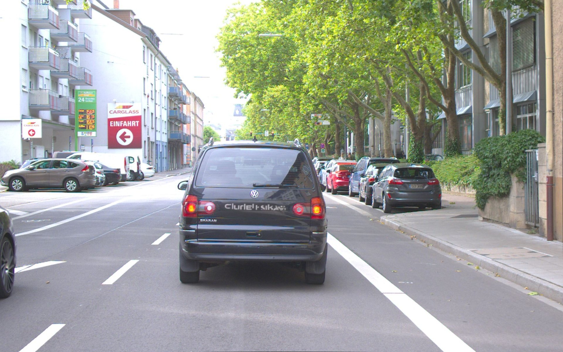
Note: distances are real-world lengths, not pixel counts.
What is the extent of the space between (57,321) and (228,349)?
6.71 ft

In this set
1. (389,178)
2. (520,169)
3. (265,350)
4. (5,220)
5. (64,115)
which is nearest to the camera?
(265,350)

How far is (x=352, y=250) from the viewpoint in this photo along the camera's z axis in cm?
1721

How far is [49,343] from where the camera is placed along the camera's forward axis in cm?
813

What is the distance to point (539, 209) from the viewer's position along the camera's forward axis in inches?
754

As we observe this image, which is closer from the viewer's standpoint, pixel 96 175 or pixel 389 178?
pixel 389 178

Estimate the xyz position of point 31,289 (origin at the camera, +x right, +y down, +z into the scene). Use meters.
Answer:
(-2.84, 1.33, 11.49)

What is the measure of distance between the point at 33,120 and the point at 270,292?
55419mm

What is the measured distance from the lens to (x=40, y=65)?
6664 cm

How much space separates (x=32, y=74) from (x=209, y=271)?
5606cm

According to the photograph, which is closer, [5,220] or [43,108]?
[5,220]

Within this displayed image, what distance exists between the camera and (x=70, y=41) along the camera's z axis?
76.8 metres

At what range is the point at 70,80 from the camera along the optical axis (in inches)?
3077

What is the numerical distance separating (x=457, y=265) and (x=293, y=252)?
4.71 metres

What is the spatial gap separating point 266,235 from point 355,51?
35.1 m

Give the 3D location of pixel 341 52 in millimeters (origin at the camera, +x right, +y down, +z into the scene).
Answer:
(2801, -5415, 45801)

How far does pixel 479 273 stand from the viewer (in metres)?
13.8

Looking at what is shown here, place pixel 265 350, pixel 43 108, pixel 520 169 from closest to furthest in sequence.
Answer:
1. pixel 265 350
2. pixel 520 169
3. pixel 43 108

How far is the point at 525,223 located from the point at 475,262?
443 cm

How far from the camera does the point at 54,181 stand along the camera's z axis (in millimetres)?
48709

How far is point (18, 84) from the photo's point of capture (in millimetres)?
64119

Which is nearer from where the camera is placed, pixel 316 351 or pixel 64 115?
pixel 316 351

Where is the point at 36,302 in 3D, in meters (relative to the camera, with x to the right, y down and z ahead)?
(-2.54, 1.35, 10.48)
